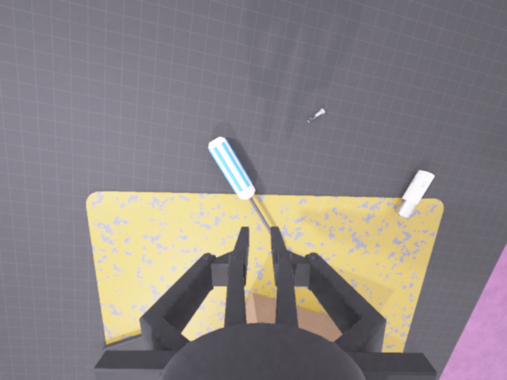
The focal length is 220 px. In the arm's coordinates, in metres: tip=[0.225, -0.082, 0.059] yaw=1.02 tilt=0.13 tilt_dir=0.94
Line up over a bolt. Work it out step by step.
Bolt: pixel (316, 115)
Going straight down, the gripper lands at: (250, 204)
Offset right in the image ≈ 0.063 m
Offset up in the image ≈ 0.086 m
Image right, in the arm's axes = (cos(yaw), sin(yaw)) = (cos(1.02), sin(1.02)) = (0.523, 0.852)
Image up, in the arm's axes = (-sin(yaw), cos(yaw)) = (-0.852, 0.523)
Move = offset right × image right + offset up × image up = 0.063 × (0.523, 0.852) + 0.086 × (-0.852, 0.523) = (-0.040, 0.099) m
Goal = tip + move = (0.225, -0.082) + (-0.040, 0.099) = (0.185, 0.017) m
Distance to move = √((-0.040)² + 0.099²) = 0.107 m
Lined up before moving (within 0.02 m)? 0.107 ≥ 0.02, so no
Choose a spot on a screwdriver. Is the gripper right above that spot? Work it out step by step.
Screwdriver: pixel (234, 172)
Going straight down, the gripper lands at: (250, 204)
Offset right in the image ≈ -0.015 m
Offset up in the image ≈ 0.036 m
Image right, in the arm's axes = (cos(yaw), sin(yaw)) = (cos(1.02), sin(1.02)) = (0.523, 0.852)
Image up, in the arm's axes = (-sin(yaw), cos(yaw)) = (-0.852, 0.523)
Move = offset right × image right + offset up × image up = -0.015 × (0.523, 0.852) + 0.036 × (-0.852, 0.523) = (-0.039, 0.006) m
Goal = tip + move = (0.225, -0.082) + (-0.039, 0.006) = (0.186, -0.076) m
Distance to move = √((-0.039)² + 0.006²) = 0.039 m
Lined up (within 0.02 m)? 0.039 ≥ 0.02, so no
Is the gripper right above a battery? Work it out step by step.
Battery: pixel (413, 193)
Going straight down, the gripper lands at: (250, 204)
Offset right in the image ≈ 0.168 m
Offset up in the image ≈ 0.007 m
Image right, in the arm's axes = (cos(yaw), sin(yaw)) = (cos(1.02), sin(1.02)) = (0.523, 0.852)
Image up, in the arm's axes = (-sin(yaw), cos(yaw)) = (-0.852, 0.523)
Move = offset right × image right + offset up × image up = 0.168 × (0.523, 0.852) + 0.007 × (-0.852, 0.523) = (0.082, 0.147) m
Goal = tip + move = (0.225, -0.082) + (0.082, 0.147) = (0.307, 0.065) m
Distance to move = √(0.082² + 0.147²) = 0.168 m
Lined up (within 0.02 m)? 0.168 ≥ 0.02, so no
